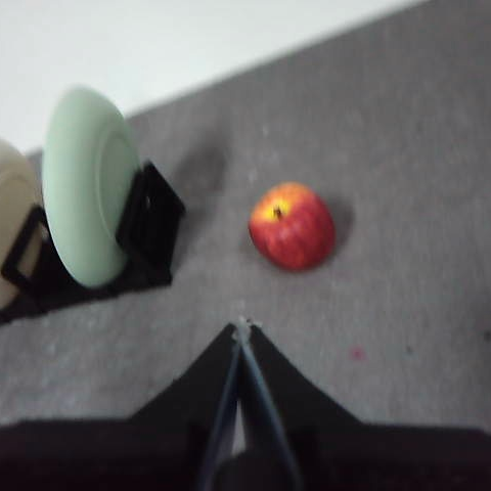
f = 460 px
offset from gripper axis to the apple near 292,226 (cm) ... right: 3.8; down: 5.0
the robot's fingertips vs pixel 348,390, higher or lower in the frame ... higher
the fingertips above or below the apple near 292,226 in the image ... below
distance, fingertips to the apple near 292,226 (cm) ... 24.8
